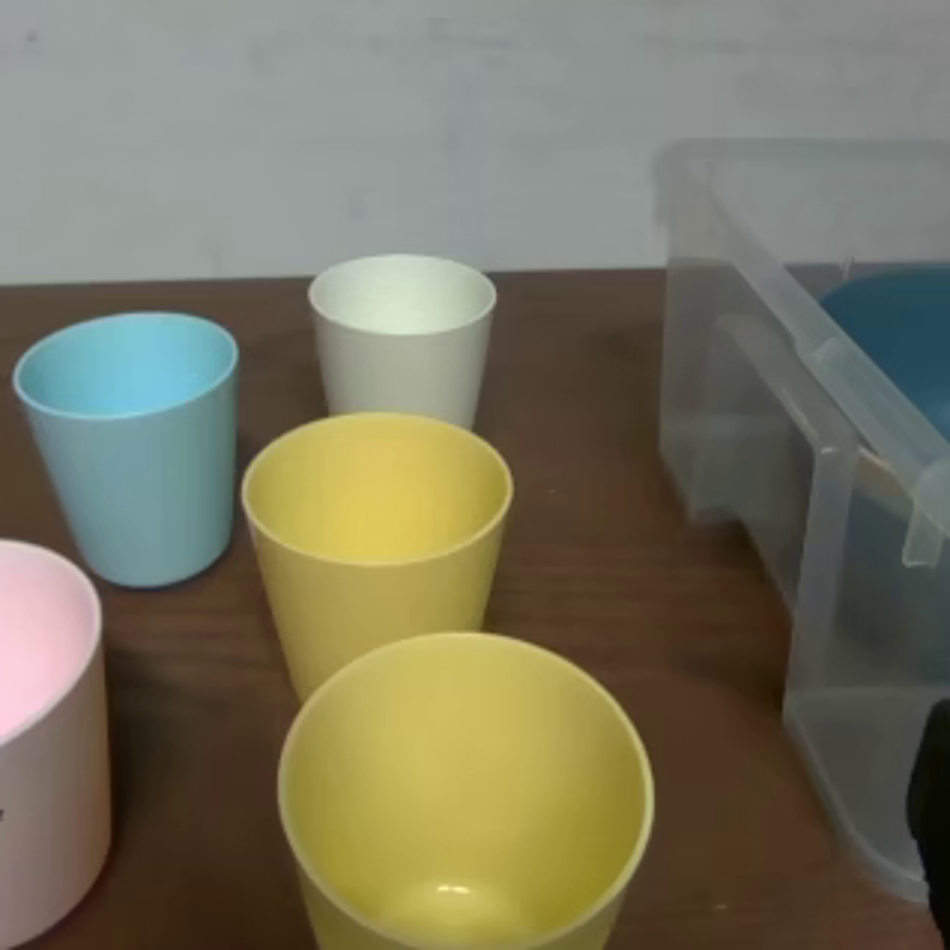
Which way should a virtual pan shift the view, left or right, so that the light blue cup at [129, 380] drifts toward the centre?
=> Left.
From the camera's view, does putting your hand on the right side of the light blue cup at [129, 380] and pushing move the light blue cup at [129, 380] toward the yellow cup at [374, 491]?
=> No.
